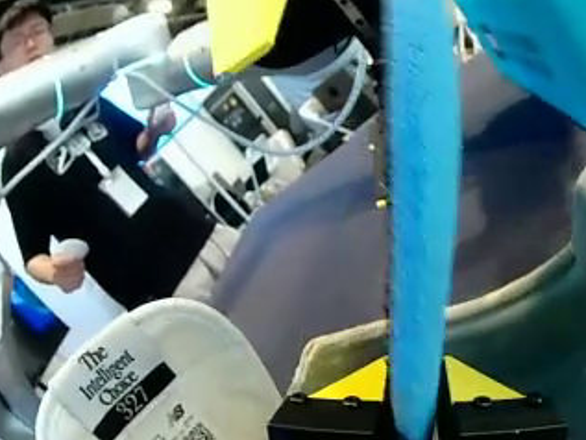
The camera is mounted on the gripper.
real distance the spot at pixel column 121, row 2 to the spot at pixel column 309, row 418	7281 mm
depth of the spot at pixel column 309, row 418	79 mm
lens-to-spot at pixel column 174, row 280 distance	1040 mm
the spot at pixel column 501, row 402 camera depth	72 mm
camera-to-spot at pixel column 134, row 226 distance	1009 mm
